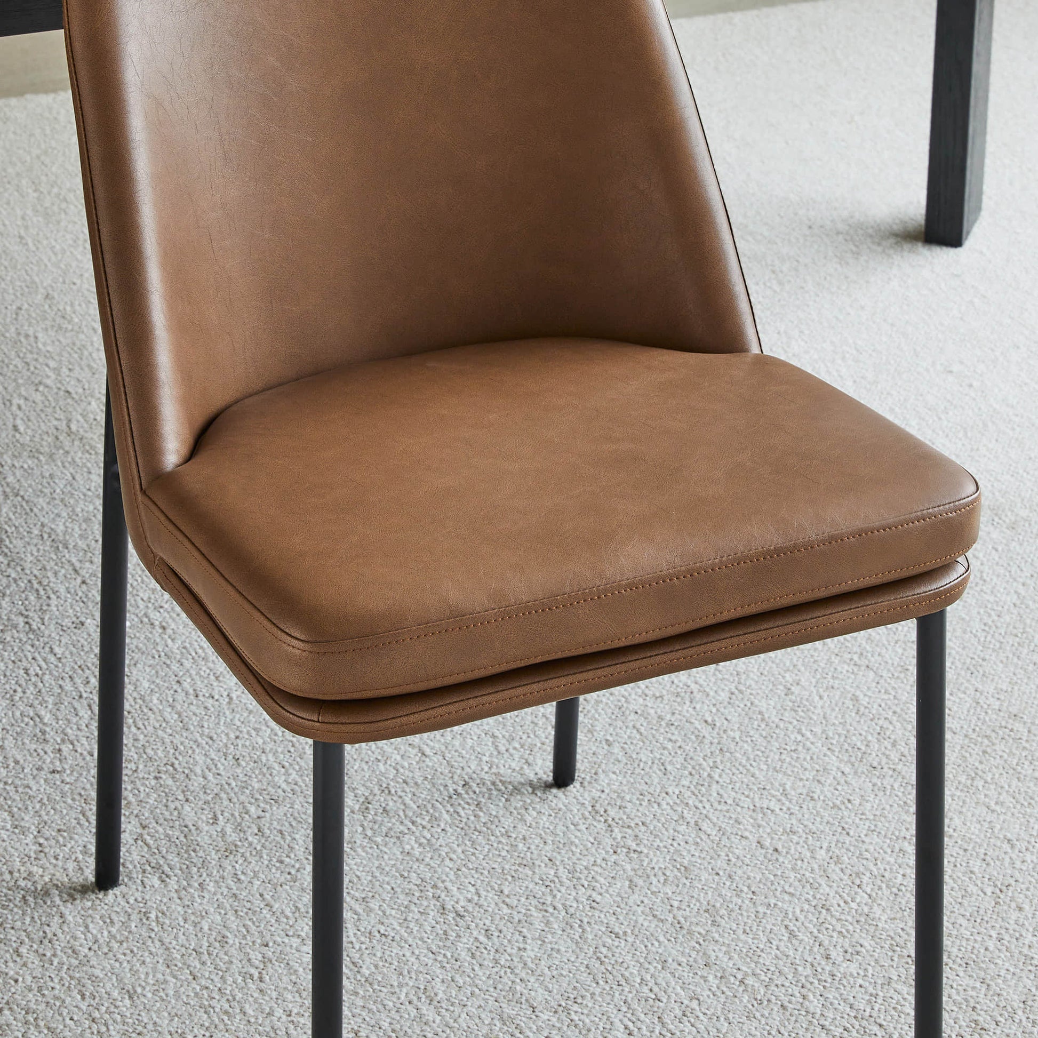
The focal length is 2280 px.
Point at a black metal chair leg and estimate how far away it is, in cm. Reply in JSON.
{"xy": [110, 671], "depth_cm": 175.1}
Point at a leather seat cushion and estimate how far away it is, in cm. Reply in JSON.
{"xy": [535, 508], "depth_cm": 148.1}
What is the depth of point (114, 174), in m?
1.554
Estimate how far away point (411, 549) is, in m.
1.433
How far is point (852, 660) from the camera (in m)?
2.175
